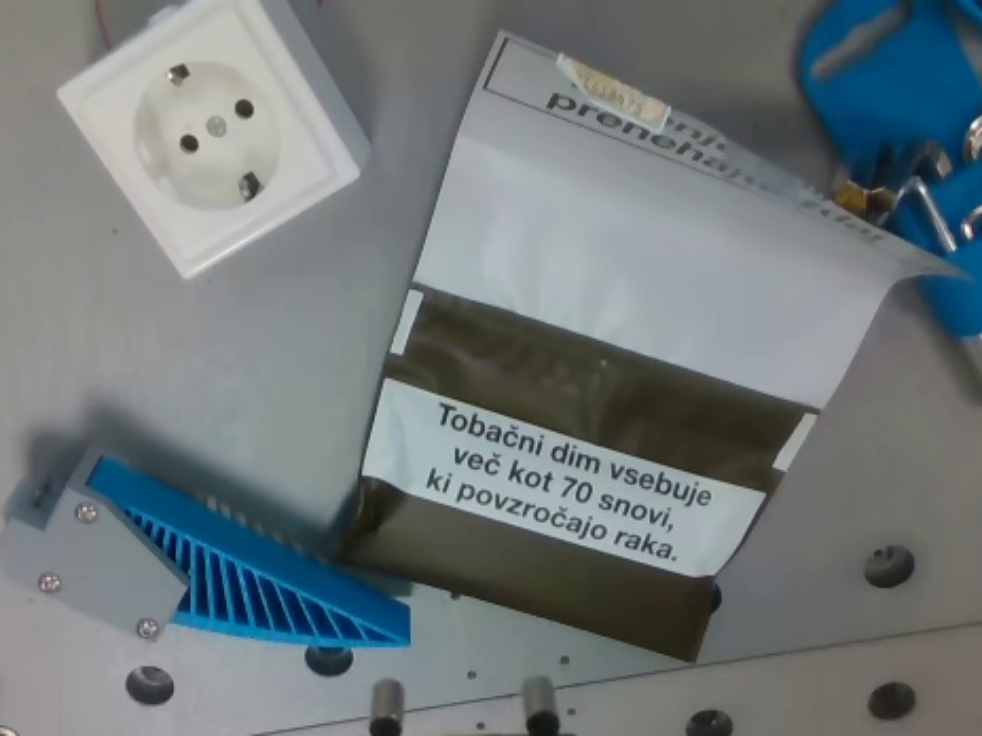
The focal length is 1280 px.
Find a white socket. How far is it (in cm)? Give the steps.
Position in the image: (219, 121)
Edge pixels: (118, 180), (318, 61)
Apparent span = √((318 − 118)² + (180 − 61)²) = 233 px
Actual span ≈ 6.6 cm
Depth = focal length × actual span / apparent span = 1280 × 6.6 / 233 = 36.3 cm
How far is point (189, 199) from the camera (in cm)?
36.5
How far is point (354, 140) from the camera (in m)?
0.374
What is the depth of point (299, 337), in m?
0.431
